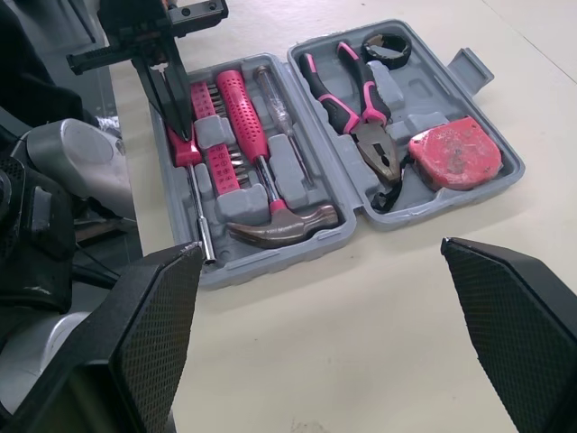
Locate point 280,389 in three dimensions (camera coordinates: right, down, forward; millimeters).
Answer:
(-7, 102, 206)

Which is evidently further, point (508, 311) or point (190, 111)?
point (190, 111)

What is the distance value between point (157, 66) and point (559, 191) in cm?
33.9

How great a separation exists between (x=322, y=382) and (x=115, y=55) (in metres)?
0.26

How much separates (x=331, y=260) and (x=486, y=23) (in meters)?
0.31

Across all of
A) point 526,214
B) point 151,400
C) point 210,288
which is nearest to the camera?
point 151,400

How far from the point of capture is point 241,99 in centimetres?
30.2

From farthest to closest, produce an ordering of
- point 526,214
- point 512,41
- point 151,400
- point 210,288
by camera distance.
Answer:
point 512,41, point 526,214, point 210,288, point 151,400

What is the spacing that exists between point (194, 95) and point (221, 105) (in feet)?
0.08

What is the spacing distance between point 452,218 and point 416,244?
35 mm

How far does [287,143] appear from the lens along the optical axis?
0.913 ft

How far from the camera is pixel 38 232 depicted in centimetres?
29.3

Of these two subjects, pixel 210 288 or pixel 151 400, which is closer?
pixel 151 400

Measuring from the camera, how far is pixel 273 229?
238 millimetres

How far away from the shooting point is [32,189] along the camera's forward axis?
30.9 cm

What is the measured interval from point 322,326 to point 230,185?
0.12m

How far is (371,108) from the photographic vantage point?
28.4 centimetres

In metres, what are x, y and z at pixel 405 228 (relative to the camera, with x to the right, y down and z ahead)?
(0.080, 0.010, 0.256)

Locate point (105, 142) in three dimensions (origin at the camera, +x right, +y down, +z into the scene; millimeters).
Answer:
(-225, -85, 421)

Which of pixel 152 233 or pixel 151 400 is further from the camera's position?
pixel 152 233

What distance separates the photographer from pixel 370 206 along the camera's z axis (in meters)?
0.24

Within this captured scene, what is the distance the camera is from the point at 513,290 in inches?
2.73

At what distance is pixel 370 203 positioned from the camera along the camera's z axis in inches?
9.92
